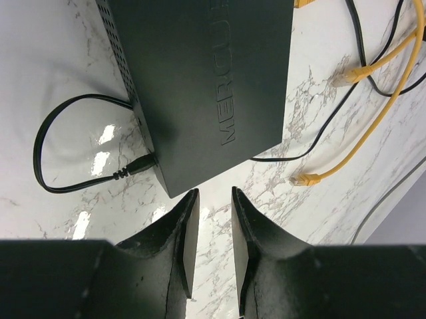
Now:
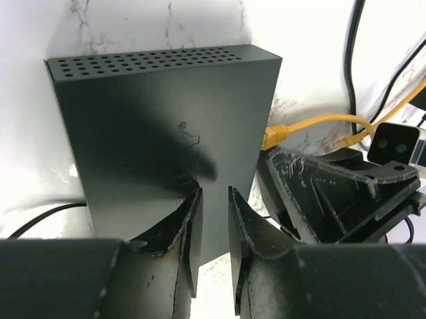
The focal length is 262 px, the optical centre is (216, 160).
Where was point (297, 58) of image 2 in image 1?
out of view
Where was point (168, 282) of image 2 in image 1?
on the gripper
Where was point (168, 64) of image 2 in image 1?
out of view
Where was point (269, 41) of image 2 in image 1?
out of view
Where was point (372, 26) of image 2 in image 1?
out of view
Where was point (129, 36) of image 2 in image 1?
out of view
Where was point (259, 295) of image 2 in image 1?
on the gripper
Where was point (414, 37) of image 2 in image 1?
out of view
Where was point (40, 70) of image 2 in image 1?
out of view
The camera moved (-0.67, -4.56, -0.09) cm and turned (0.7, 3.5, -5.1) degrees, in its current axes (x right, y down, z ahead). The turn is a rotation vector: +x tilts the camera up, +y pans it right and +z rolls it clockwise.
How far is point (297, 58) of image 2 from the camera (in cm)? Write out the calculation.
In image 1: out of view, so can't triangulate
Estimated depth: about 16.7 cm
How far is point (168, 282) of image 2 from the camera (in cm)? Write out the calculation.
In image 1: it moves with the camera, so can't triangulate
Estimated depth: about 6.5 cm
